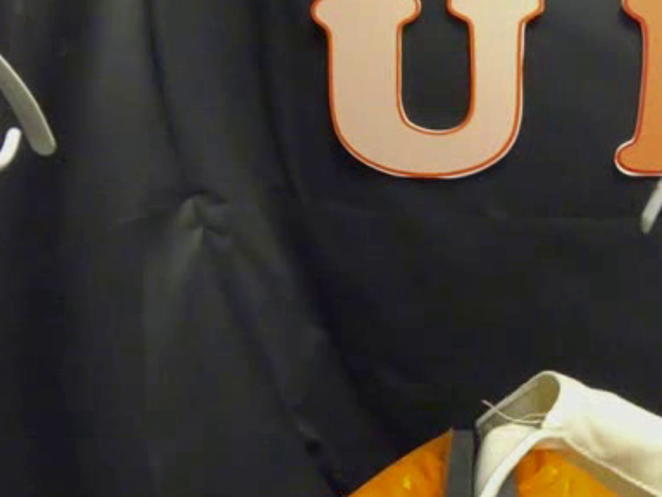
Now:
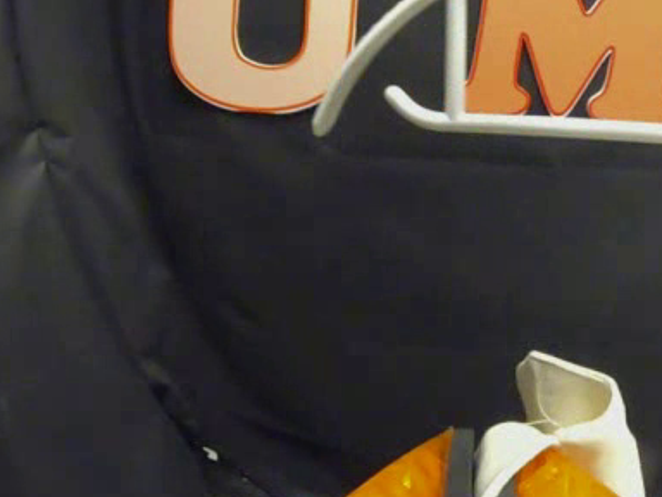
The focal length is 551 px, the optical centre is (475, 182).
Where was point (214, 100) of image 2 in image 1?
[382, 167]
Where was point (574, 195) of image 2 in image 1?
out of view
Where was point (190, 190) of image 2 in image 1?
[355, 252]
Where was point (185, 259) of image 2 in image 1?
[346, 319]
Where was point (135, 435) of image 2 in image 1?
[285, 490]
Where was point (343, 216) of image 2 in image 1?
[514, 274]
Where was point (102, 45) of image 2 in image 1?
[254, 109]
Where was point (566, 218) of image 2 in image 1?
out of view
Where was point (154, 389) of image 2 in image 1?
[305, 444]
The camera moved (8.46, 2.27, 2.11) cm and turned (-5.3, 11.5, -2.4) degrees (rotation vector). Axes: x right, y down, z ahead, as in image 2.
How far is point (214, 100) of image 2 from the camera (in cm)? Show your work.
In image 1: (382, 167)
Lens distortion: too large to triangulate
Depth by eye ≈ 71.6 cm
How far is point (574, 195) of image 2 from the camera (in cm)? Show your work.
In image 1: out of view, so can't triangulate
Depth by eye ≈ 81.5 cm
